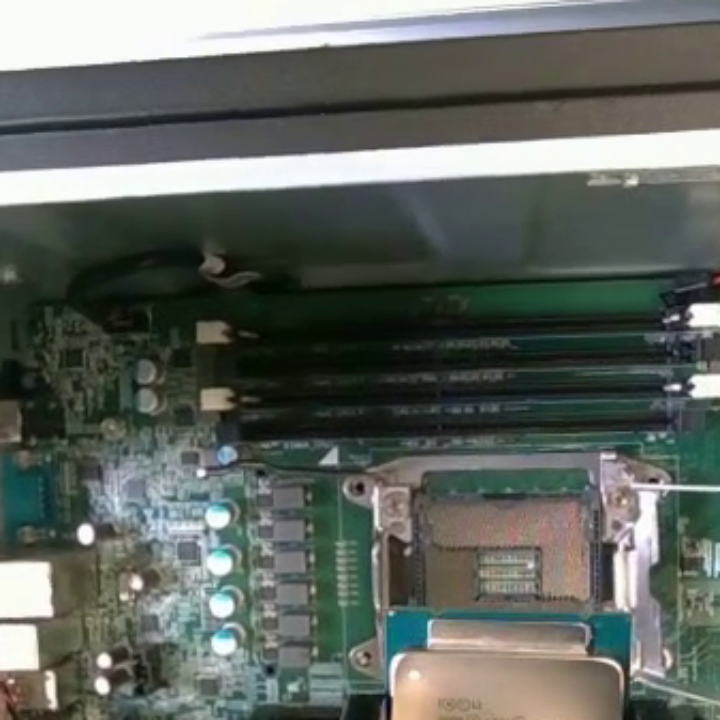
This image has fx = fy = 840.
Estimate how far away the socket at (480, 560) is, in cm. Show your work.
Real size ≈ 8.8 cm
Edges: (373, 558), (653, 564)
Size in the image = √((653 - 373)² + (564 - 558)²) = 280 px
Distance from the camera = focal length · real size / size in the image = 840 · 8.8 / 280 = 26.4 cm
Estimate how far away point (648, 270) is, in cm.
25.9
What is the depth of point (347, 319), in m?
0.28
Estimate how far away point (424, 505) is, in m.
0.27
